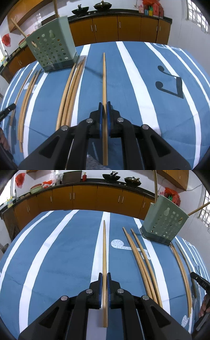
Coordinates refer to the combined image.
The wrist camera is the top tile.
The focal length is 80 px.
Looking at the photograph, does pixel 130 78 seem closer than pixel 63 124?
No

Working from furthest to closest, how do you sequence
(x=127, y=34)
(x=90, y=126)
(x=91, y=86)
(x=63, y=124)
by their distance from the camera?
(x=127, y=34)
(x=91, y=86)
(x=63, y=124)
(x=90, y=126)

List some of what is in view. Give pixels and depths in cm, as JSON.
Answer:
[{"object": "holder", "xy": [52, 48], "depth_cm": 16.1}]

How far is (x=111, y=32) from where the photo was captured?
110.6cm

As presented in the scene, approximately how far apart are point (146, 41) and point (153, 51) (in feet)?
4.462

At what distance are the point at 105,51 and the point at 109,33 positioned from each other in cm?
113.3

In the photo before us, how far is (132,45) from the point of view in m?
0.276

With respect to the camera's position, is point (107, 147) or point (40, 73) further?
point (40, 73)

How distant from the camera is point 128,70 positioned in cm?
18.4

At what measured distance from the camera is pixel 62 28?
0.126 meters

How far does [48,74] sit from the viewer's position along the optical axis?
8.37 inches

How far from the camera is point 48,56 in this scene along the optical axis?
178 mm

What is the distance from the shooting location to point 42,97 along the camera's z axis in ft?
0.511

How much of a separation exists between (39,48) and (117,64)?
221 millimetres

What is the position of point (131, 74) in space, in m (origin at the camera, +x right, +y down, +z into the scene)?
(0.061, -0.023, 0.173)

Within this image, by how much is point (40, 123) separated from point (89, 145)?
114 millimetres

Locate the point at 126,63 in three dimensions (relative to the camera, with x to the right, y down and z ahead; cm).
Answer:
(5.7, -5.8, 20.2)

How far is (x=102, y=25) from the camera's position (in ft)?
3.271
